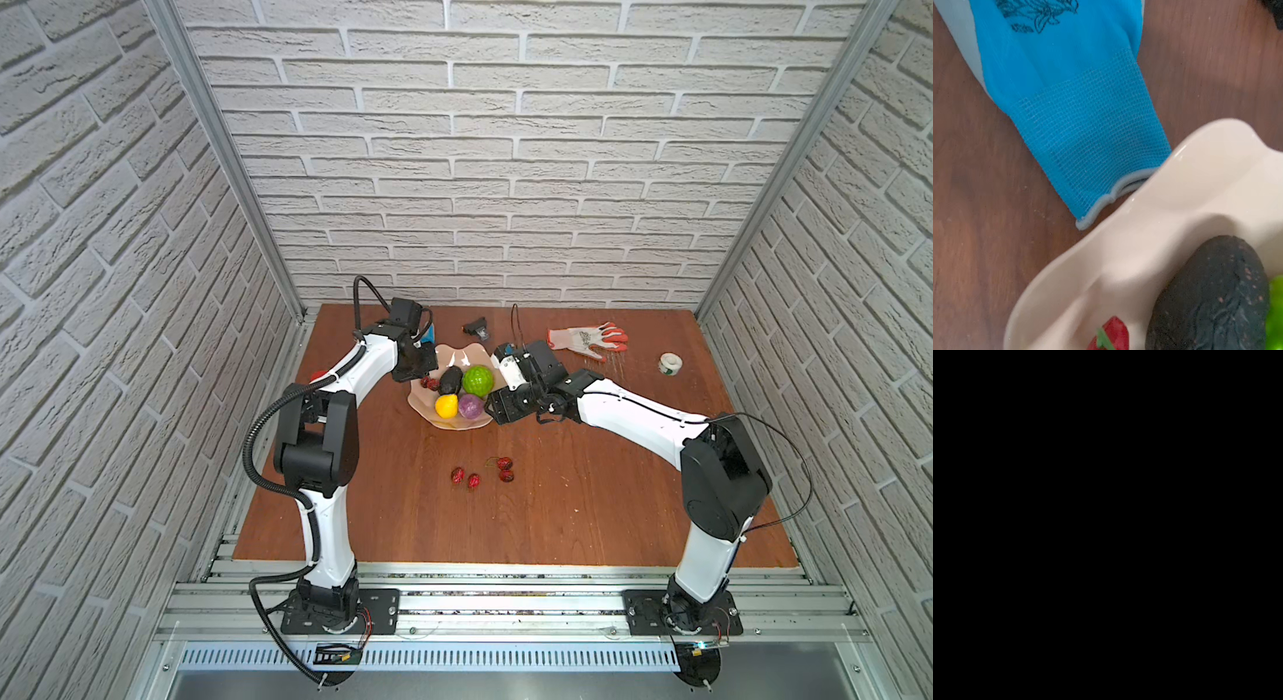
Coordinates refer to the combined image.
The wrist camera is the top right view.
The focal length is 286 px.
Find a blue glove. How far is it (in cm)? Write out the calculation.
Location: (1060, 62)
Endpoints: (988, 95), (1143, 11)
Size in the image = √((1143 - 988)² + (95 - 11)²) = 176 px
Real size ≈ 9.4 cm
Distance = focal length · real size / size in the image = 286 · 9.4 / 176 = 15.3 cm
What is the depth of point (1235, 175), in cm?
14.4
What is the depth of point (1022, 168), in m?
0.159
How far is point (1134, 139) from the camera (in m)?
0.158
